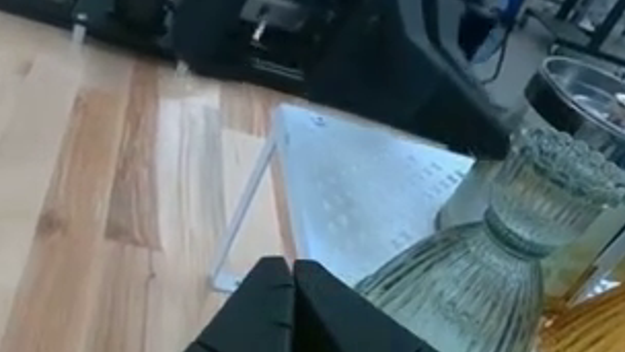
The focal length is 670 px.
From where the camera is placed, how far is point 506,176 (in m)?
0.213

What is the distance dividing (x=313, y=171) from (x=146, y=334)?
14.5 cm

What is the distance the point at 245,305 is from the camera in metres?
0.085

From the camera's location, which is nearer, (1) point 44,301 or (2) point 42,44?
(1) point 44,301

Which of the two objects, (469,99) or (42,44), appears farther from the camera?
(42,44)

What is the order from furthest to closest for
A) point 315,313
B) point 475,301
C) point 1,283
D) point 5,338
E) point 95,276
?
point 95,276 → point 1,283 → point 5,338 → point 475,301 → point 315,313

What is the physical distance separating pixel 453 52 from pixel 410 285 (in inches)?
3.27

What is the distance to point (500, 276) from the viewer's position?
22.7cm

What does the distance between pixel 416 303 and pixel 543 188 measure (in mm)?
58

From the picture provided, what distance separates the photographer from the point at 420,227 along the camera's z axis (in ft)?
1.078

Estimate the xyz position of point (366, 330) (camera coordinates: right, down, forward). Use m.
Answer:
(0.006, 0.018, 0.079)

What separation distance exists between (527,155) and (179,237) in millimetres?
303

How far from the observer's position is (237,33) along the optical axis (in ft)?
0.740

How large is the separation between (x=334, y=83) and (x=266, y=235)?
0.879 ft

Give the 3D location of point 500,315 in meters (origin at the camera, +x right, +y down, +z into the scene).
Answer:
(0.060, 0.046, 0.228)

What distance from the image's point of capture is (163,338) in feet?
1.265

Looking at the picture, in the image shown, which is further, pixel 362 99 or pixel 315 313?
pixel 362 99

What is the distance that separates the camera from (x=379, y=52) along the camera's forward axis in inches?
9.77

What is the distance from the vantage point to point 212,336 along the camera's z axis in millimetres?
76

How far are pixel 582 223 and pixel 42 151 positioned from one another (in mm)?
385

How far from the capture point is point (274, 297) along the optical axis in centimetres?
8.7

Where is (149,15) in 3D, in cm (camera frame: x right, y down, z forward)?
(-16.2, -15.8, 64.8)

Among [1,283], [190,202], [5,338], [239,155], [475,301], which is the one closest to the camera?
[475,301]
